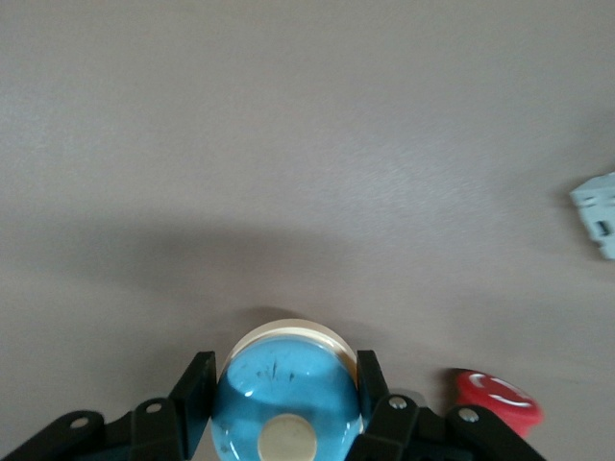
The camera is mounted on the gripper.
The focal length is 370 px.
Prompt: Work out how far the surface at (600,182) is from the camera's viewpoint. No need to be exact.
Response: 18 cm

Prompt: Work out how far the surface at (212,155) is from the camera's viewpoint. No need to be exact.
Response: 19 cm

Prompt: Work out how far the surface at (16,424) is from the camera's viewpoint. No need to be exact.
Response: 19 cm

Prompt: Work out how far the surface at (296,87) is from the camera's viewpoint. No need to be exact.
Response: 19 cm

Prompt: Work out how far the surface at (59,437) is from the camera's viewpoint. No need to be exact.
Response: 10 cm

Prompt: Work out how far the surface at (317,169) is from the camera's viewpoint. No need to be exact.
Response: 19 cm

